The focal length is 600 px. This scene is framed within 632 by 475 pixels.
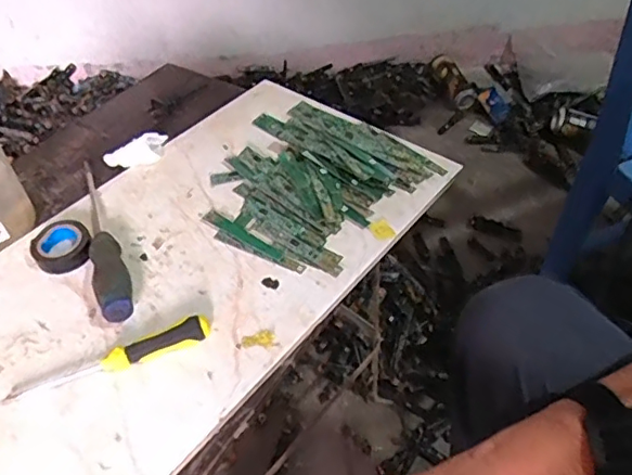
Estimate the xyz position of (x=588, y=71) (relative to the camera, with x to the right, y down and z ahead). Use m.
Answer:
(0.544, -0.333, 1.157)

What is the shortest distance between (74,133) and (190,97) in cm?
14.4

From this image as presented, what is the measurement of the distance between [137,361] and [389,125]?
3.004ft

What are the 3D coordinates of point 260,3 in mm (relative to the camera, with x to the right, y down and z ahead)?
(-122, -517, 1322)

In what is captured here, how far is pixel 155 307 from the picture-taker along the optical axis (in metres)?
0.544

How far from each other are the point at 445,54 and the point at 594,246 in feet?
1.979

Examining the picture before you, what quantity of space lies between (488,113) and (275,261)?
33.05 inches

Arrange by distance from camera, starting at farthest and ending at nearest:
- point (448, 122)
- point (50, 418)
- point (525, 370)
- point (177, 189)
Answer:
point (448, 122) → point (177, 189) → point (50, 418) → point (525, 370)

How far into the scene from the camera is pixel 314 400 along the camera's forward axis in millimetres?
950

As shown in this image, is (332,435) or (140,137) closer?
(140,137)

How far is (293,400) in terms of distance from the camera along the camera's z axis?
95.7 centimetres

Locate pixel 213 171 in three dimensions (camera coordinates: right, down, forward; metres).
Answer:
(-0.111, -0.071, 0.659)

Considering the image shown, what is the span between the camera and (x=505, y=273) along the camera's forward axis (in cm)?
102.7

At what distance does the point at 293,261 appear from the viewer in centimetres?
56.9

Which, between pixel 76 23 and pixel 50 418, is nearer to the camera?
pixel 50 418

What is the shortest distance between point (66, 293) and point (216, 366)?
163 millimetres

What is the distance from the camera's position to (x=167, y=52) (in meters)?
1.378

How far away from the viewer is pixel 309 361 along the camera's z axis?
98.9cm

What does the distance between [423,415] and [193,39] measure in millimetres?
958

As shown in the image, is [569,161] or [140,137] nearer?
[140,137]

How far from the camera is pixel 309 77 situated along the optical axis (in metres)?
1.382

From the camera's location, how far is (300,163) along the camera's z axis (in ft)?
2.097

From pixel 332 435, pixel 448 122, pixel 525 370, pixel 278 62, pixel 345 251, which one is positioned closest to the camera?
pixel 525 370
